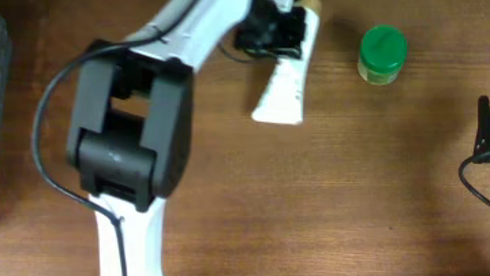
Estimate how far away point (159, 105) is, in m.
0.51
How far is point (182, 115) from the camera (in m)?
0.52
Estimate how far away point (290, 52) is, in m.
0.85
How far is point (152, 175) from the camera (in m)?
0.53
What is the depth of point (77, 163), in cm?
53.9
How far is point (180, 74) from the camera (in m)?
0.51
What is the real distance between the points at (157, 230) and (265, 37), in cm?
28.8
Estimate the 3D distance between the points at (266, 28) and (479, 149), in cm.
30.3
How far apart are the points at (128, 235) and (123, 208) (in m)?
0.04
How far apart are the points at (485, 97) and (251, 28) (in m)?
0.30
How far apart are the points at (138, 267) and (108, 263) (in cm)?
3.0
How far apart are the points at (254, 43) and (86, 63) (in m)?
0.35
